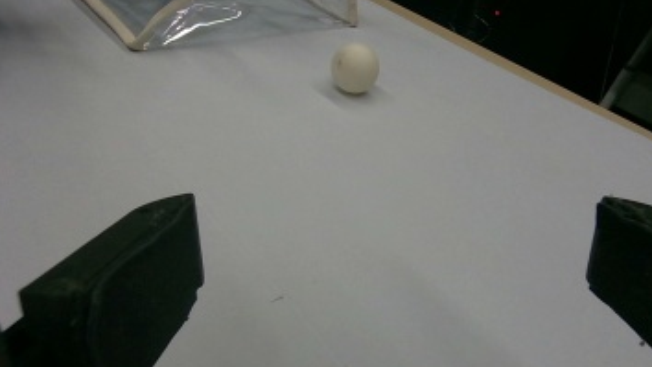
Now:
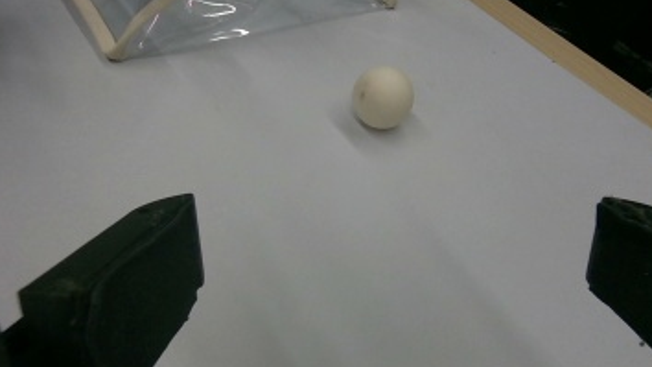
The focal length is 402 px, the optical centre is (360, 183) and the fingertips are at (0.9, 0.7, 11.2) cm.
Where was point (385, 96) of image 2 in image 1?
[357, 63]
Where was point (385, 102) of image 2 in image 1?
[358, 68]
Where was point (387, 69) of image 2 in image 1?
[357, 44]
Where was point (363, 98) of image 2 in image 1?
[340, 65]
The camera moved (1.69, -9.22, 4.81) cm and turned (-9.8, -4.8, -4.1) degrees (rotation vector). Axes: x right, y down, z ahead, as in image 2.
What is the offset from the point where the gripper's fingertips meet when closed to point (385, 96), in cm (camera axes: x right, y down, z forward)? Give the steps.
In image 1: (357, 63)
Lens distortion: small
Corrected for the turn = (357, 63) rotated by (9.8, 4.8, 4.1) degrees = (404, -16)
Disparity in y = -16 − 96 = -112 px
Pixels from centre = -16 − 183 = -199 px
Depth = (focal length × move down − pixels from centre × move ahead) / disparity = (402 × (-9.22) − (-199) × 4.81) / (-112) = (-3706.44 − (-957.19)) / (-112) = -2749.25 / (-112) = 24.5 cm
Right of the camera = (x − centre x) × depth / focal length = (385 − 360) × 24.5 / 402 = 1.5 cm
Down from the camera = (y − centre y) × depth / focal length = (96 − 183) × 24.5 / 402 = -5.3 cm
From the fingertips = (right, down, depth) − fingertips = (1.5, -5.3, 24.5) − (0.9, 0.7, 11.2) = (0.6, -6.0, 13.3) cm
Would the fingertips close on that exact spot? no
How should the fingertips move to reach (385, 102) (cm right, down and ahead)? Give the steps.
In image 1: (358, 68)
Lens distortion: small
Corrected for the turn = (358, 68) rotated by (9.8, 4.8, 4.1) degrees = (404, -10)
Disparity in y = -10 − 102 = -112 px
Pixels from centre = -10 − 183 = -193 px
Depth = (focal length × move down − pixels from centre × move ahead) / disparity = (402 × (-9.22) − (-193) × 4.81) / (-112) = (-3706.44 − (-928.33)) / (-112) = -2778.11 / (-112) = 24.8 cm
Right of the camera = (x − centre x) × depth / focal length = (385 − 360) × 24.8 / 402 = 1.5 cm
Down from the camera = (y − centre y) × depth / focal length = (102 − 183) × 24.8 / 402 = -5.0 cm
From the fingertips = (right, down, depth) − fingertips = (1.5, -5.0, 24.8) − (0.9, 0.7, 11.2) = (0.6, -5.7, 13.6) cm
Would the fingertips close on that exact spot? no
